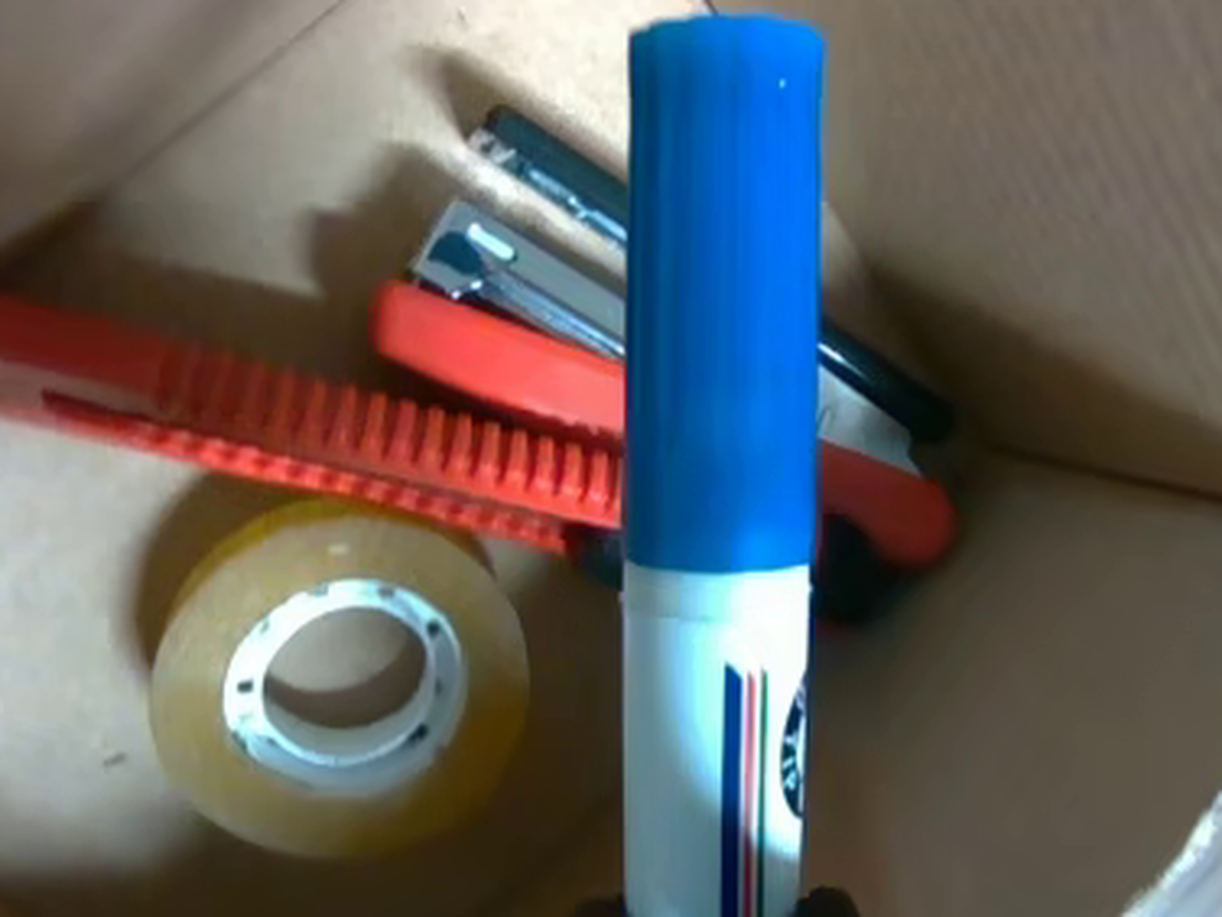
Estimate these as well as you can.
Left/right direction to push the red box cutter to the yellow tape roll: left.
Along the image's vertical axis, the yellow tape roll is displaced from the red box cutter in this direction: down.
